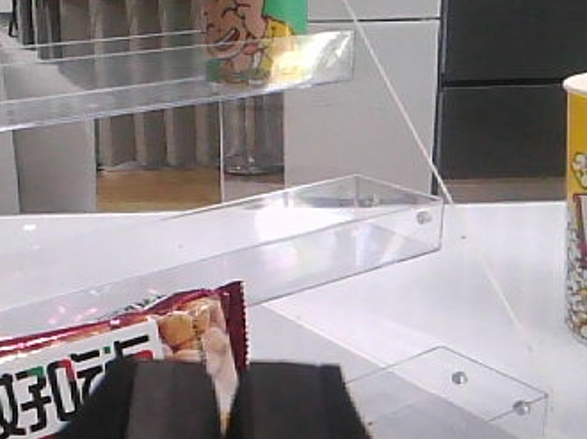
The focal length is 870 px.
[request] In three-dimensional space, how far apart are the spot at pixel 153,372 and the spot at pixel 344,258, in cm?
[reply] 38
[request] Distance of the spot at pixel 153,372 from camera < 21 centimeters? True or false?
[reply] true
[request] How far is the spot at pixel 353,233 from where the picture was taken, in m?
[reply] 0.49
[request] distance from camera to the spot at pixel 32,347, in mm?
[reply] 333
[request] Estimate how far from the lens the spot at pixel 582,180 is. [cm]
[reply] 60
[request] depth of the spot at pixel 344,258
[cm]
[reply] 48
